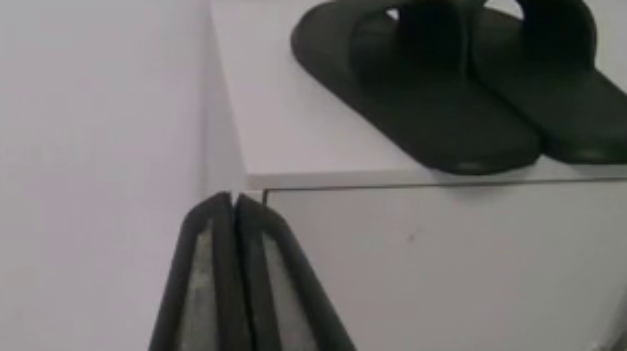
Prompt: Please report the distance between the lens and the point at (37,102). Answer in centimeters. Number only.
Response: 49.7

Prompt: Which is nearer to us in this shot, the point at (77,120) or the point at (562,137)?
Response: point at (562,137)

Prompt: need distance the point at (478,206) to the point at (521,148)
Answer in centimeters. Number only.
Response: 3.1

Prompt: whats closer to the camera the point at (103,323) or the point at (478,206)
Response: point at (478,206)

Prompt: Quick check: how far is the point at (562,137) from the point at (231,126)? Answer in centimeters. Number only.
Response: 14.3

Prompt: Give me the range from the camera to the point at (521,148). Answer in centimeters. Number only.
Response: 31.3

